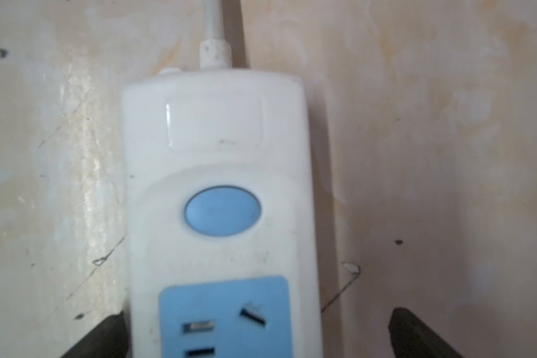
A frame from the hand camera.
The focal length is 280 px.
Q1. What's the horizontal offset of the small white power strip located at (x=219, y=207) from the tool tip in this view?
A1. Left: 0.9 cm.

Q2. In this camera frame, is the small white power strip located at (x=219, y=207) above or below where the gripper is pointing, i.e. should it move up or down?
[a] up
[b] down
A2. a

